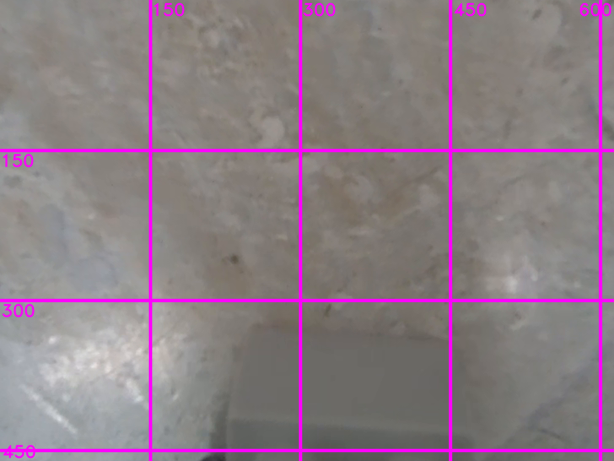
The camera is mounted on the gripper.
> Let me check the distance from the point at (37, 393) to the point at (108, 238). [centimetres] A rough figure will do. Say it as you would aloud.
three centimetres
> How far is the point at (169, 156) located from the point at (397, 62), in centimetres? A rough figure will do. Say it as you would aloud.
four centimetres
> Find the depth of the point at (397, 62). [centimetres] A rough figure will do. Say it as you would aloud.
eight centimetres
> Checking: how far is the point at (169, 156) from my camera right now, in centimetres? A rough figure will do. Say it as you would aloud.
eight centimetres
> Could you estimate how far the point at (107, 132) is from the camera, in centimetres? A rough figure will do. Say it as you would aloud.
eight centimetres
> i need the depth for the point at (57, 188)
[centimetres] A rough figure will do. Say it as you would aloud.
nine centimetres
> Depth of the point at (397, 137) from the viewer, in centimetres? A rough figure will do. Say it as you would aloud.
eight centimetres
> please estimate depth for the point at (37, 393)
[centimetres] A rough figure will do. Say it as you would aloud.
ten centimetres
